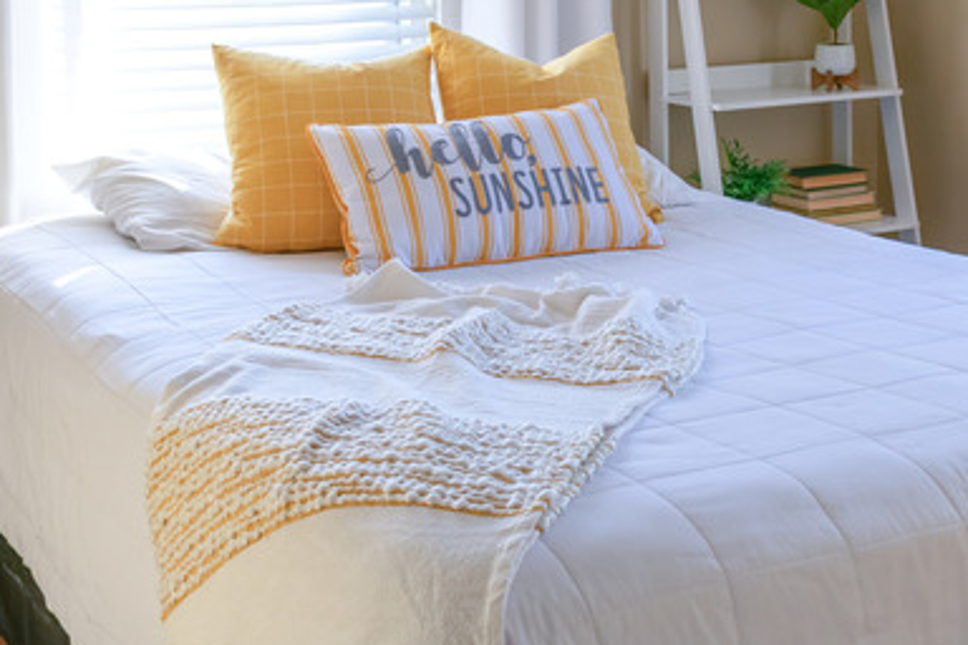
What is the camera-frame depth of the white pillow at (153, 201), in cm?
335.5
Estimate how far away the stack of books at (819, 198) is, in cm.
434.4
